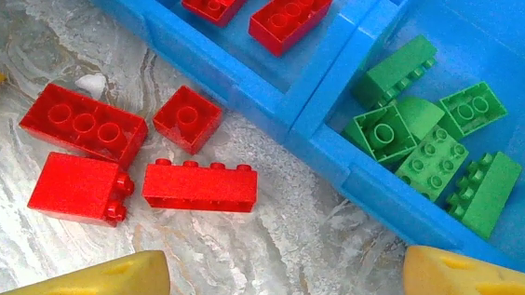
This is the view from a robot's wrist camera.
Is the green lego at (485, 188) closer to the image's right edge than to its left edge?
yes

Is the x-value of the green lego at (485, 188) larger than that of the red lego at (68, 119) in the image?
yes

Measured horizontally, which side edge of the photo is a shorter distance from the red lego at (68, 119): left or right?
left

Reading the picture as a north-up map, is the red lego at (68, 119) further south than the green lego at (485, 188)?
no

